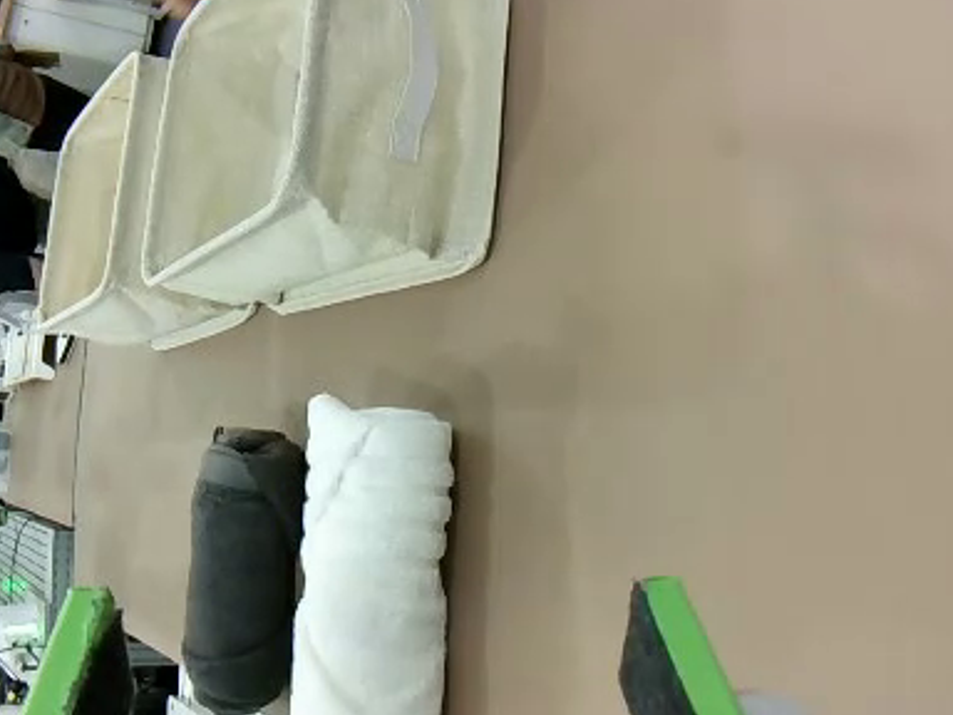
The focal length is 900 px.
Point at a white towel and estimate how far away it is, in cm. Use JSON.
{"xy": [371, 616], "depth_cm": 46.0}
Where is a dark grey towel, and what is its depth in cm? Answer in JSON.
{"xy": [249, 495], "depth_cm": 61.3}
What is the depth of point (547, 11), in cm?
49.3
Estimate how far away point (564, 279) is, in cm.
45.8
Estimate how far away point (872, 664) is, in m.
0.287
